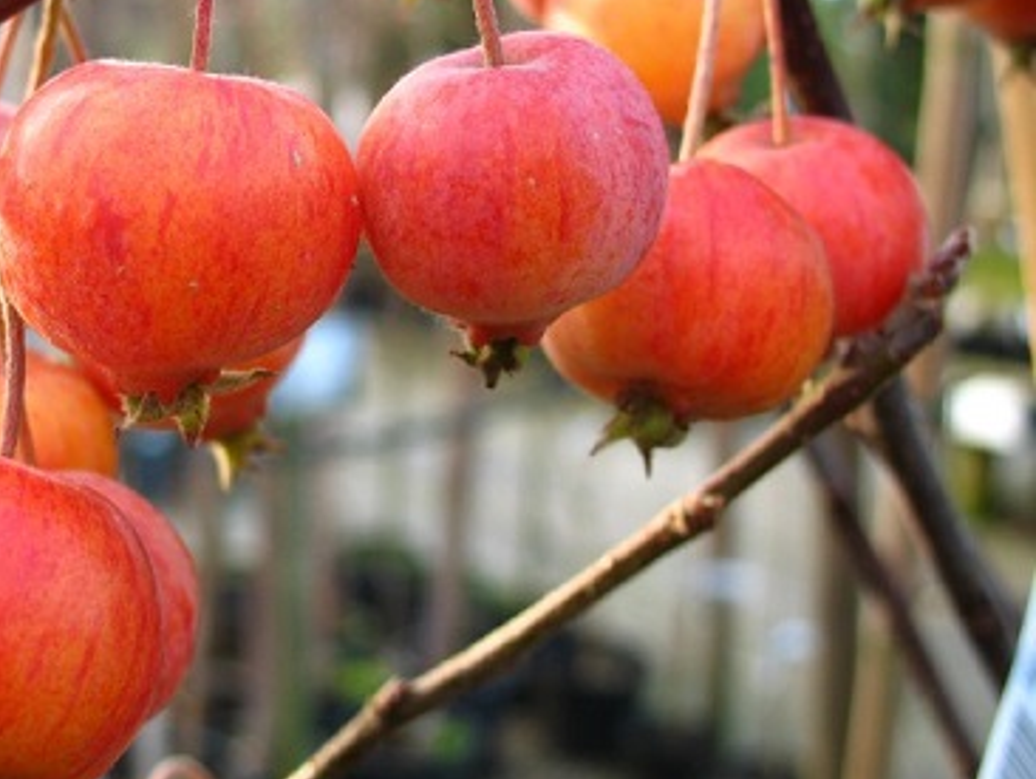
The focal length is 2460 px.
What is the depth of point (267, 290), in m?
0.227
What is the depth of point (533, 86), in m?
0.236
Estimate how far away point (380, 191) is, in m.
0.237
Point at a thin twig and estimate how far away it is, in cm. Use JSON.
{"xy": [895, 616], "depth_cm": 39.4}
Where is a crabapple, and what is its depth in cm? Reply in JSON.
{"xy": [171, 222], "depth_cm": 22.4}
